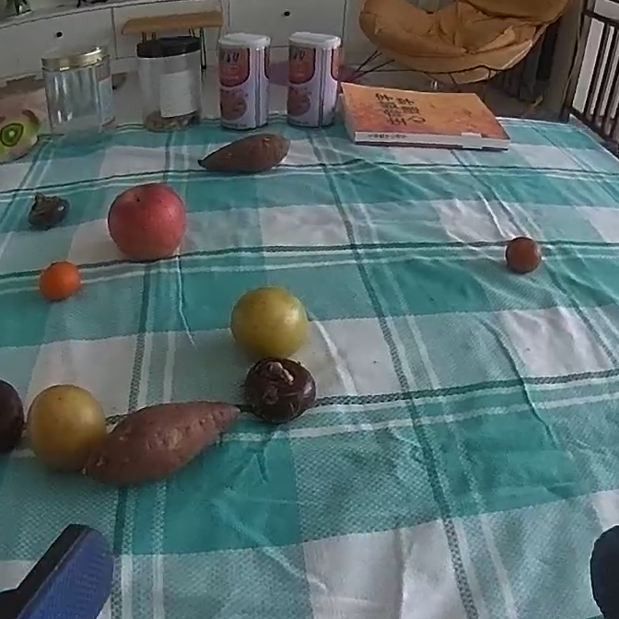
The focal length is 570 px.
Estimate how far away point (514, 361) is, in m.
0.397
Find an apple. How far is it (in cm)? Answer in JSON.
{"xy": [147, 216], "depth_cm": 42.1}
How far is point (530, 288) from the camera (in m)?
0.466
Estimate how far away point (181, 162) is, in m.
0.594
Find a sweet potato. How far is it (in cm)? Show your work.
Position in the image: (153, 440)
Edge pixels: (140, 408), (180, 468)
Span in pixels = sqrt((180 - 140)^2 + (468 - 408)^2) = 72 px
True span ≈ 3.9 cm
Depth = focal length * true span / span in pixels = 570 * 3.9 / 72 = 30.9 cm
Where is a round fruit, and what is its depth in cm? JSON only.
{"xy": [65, 420], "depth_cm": 28.4}
